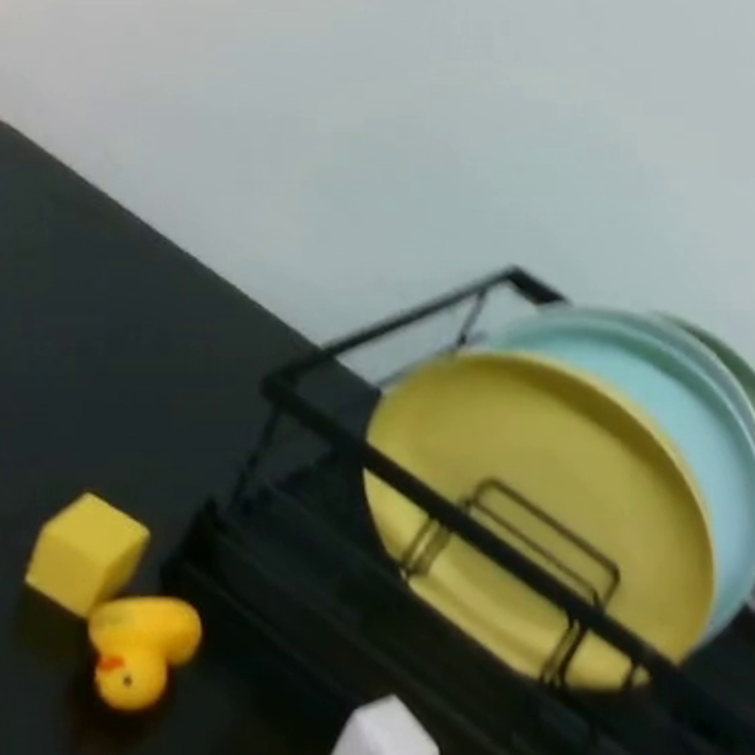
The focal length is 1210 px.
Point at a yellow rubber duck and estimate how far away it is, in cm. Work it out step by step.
Pixel: (143, 635)
Endpoints: (145, 597), (145, 707)
Span in pixels = 707 - 597 = 110 px
Real span ≈ 4.6 cm
Distance = focal length × real span / span in pixels = 1210 × 4.6 / 110 = 50.6 cm
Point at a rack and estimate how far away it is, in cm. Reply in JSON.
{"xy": [297, 589], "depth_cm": 60.1}
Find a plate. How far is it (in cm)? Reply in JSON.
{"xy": [503, 433], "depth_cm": 61.6}
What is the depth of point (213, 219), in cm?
90.1
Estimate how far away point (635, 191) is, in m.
0.753
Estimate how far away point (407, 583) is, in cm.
63.6
